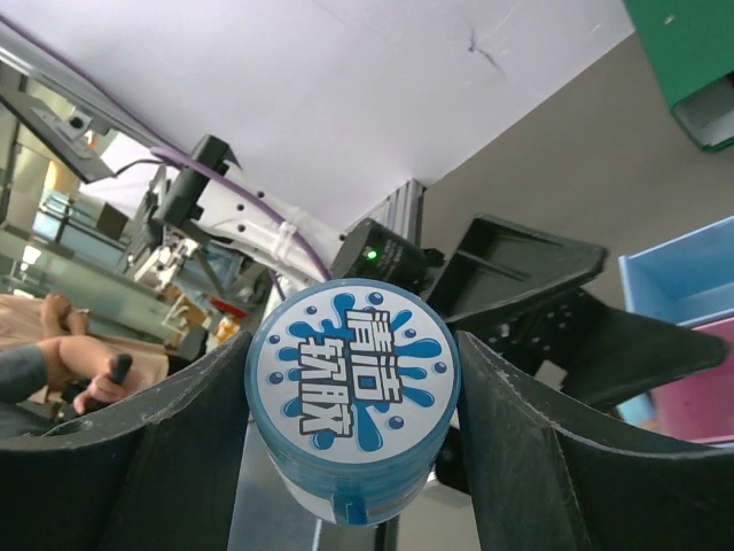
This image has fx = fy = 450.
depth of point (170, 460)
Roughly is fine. Around 78 millimetres
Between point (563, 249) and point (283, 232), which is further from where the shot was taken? Point (283, 232)
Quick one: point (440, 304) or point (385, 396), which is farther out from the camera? Point (440, 304)
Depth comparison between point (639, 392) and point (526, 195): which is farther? Point (526, 195)
